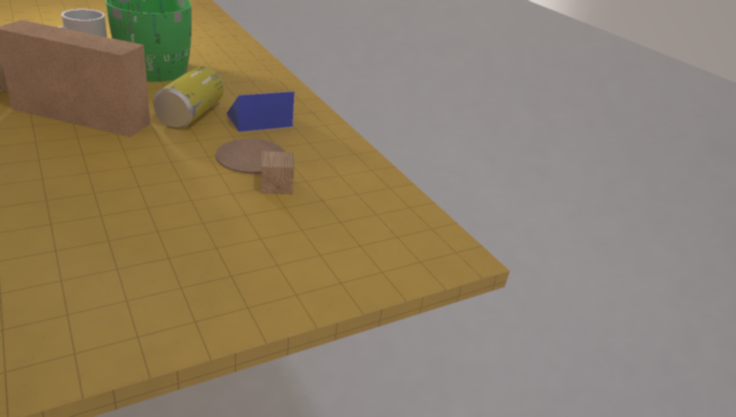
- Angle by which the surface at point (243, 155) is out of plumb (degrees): 90 degrees
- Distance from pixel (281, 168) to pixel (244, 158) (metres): 0.109 meters
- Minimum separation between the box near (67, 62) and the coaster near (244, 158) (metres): 0.132 meters
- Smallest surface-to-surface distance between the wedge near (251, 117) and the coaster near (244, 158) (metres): 0.032 meters
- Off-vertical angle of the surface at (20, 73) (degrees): 0 degrees
